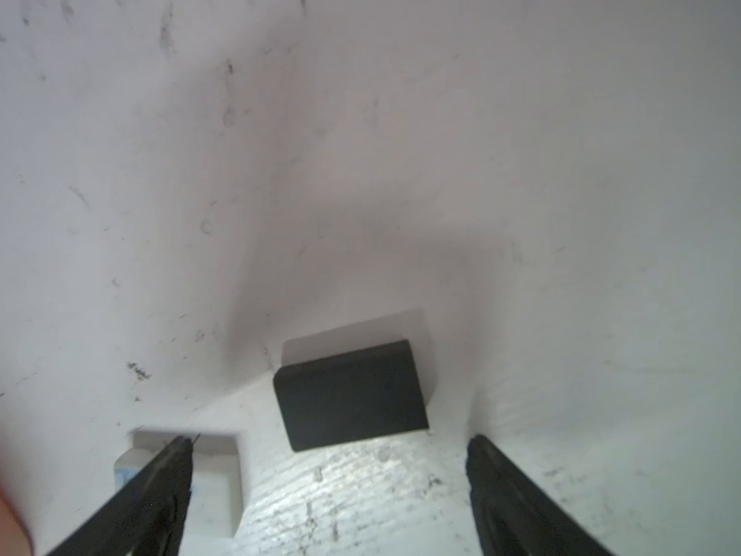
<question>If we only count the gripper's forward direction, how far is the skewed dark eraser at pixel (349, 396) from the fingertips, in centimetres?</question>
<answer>0.8 cm along the approach axis.</answer>
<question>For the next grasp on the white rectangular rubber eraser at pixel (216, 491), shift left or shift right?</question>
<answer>That's left.</answer>
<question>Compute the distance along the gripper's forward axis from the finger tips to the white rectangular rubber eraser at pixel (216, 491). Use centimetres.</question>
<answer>Something like 0.7 cm.</answer>
